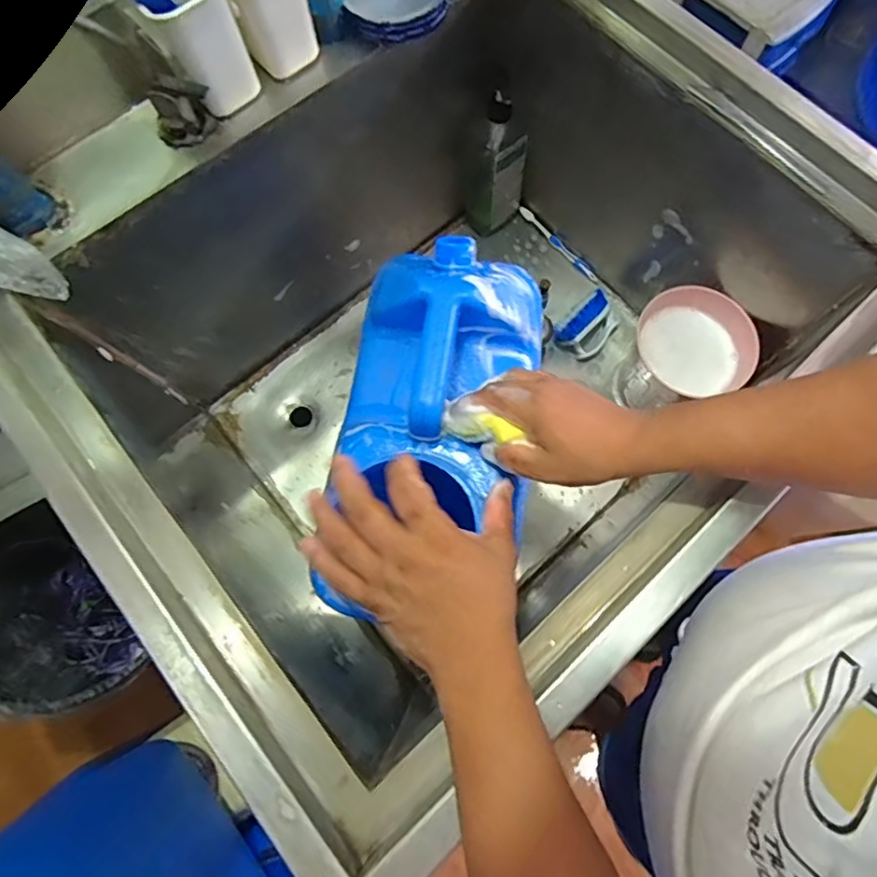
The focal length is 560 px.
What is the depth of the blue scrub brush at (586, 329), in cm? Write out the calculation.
Opposite edges: (553, 345), (609, 297)
True size parallel to the image plane ≈ 11.5 cm
Size in the image = √((609 - 553)² + (345 - 297)²) = 74 px
Depth = focal length · true size / size in the image = 560 · 11.5 / 74 = 87.0 cm
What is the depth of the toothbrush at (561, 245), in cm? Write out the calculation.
Opposite edges: (520, 208), (601, 285)
True size parallel to the image plane ≈ 18.6 cm
Size in the image = √((601 - 520)² + (285 - 208)²) = 112 px
Depth = focal length · true size / size in the image = 560 · 18.6 / 112 = 93.0 cm
